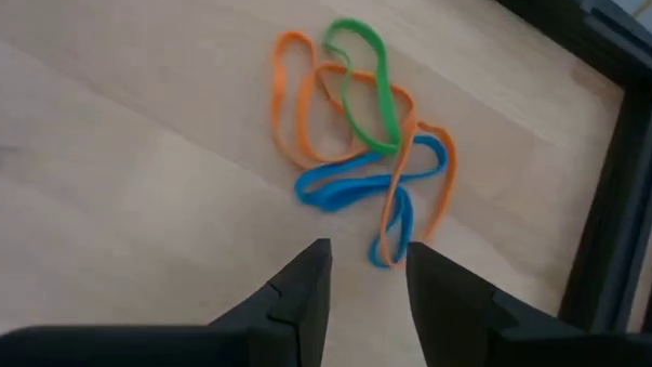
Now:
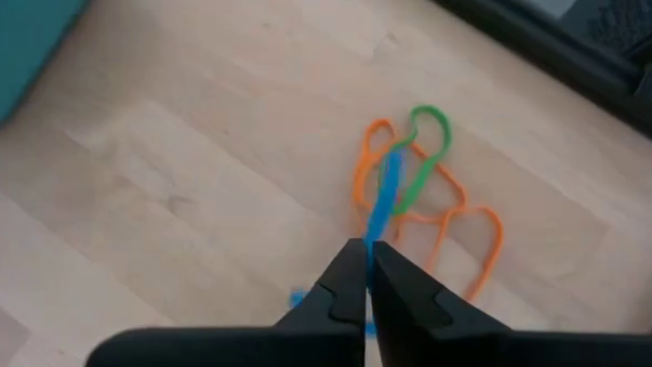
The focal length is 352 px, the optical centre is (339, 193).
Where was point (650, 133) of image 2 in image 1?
[565, 42]
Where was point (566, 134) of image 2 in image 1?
[490, 46]
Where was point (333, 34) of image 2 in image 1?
out of view
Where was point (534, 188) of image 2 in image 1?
[466, 105]
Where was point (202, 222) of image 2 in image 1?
[58, 180]
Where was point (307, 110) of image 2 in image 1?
[194, 23]
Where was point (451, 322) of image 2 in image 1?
on the gripper
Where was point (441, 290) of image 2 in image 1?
on the gripper
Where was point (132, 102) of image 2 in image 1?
out of view
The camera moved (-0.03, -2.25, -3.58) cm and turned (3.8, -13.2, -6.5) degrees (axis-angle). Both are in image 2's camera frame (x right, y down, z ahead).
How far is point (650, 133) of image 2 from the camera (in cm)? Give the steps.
Same point in image 1: (565, 42)
Lens distortion: small
Without the rotation = (565, 42) rotated by (-3.8, 13.2, 6.5) degrees = (712, 77)
Parallax in x = 712 − 650 = 62 px
Pixels from centre = 712 − 339 = 373 px
Depth = (focal length × move right − pixels from centre × move ahead) ÷ parallax = (352 × (-0.03) − 373 × (-3.58)) ÷ 62 = (-10.56 − (-1335.34)) ÷ 62 = 1324.78 ÷ 62 = 21.4 cm
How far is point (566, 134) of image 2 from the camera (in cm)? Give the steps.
Same point in image 1: (490, 46)
Lens distortion: small
Without the rotation = (490, 46) rotated by (-3.8, 13.2, 6.5) degrees = (610, 79)
Parallax in y = 79 − 134 = -55 px
Pixels from centre = 79 − 193 = -114 px
Depth = (focal length × move down − pixels from centre × move ahead) ÷ parallax = (352 × (-2.25) − (-114) × (-3.58)) ÷ (-55) = (-792 − 408.12) ÷ (-55) = -1200.12 ÷ (-55) = 21.8 cm
